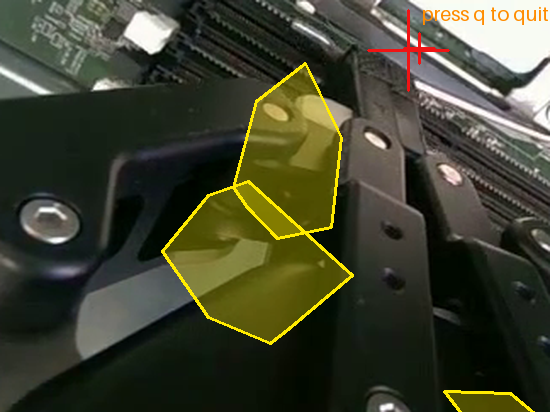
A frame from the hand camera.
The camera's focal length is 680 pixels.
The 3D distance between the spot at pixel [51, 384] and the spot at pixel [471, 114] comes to 13 cm.
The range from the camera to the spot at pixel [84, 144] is 9 cm.
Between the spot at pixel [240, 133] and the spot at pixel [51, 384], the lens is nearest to the spot at pixel [51, 384].
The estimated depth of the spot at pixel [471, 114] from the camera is 17 cm.
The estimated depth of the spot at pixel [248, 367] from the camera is 7 cm.
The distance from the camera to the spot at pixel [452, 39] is 16 cm.
